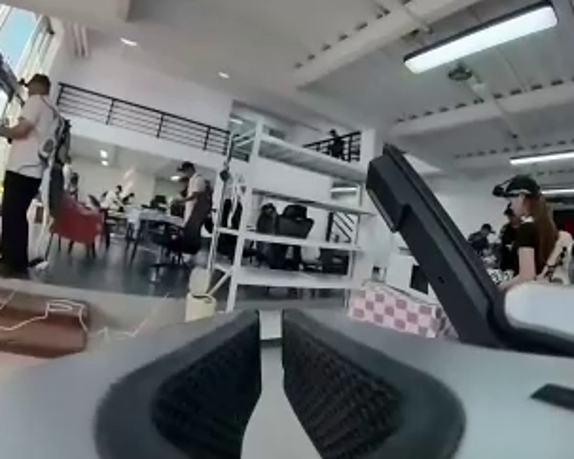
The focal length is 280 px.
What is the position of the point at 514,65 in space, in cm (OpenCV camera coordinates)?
(229.8, -150.2, 213.3)

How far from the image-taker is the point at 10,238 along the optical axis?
1825 mm

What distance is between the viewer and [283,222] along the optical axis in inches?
128.25

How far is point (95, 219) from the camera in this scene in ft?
9.92

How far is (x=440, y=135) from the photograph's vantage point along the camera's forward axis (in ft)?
13.12

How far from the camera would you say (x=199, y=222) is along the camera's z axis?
352.2 centimetres

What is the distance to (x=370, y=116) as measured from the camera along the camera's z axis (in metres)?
3.71

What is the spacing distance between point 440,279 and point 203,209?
11.987 ft

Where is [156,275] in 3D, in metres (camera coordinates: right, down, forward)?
(-1.500, 0.575, 3.164)

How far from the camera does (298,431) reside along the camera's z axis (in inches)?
60.58

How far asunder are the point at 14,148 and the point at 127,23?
1505mm

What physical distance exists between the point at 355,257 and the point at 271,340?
1567 mm

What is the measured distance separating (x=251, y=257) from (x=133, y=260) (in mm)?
1585

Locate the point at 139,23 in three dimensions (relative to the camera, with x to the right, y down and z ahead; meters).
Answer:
(-1.369, -1.862, 2.002)

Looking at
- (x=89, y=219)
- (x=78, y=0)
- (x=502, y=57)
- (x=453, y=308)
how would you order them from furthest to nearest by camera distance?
(x=89, y=219) → (x=502, y=57) → (x=78, y=0) → (x=453, y=308)

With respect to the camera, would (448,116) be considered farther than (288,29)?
Yes

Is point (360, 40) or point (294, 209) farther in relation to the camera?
point (294, 209)

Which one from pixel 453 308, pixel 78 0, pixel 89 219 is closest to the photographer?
pixel 453 308

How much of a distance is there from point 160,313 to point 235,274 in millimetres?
867

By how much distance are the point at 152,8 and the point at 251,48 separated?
1.07 m

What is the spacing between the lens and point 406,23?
1723 millimetres

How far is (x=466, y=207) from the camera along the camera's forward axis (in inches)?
198.47
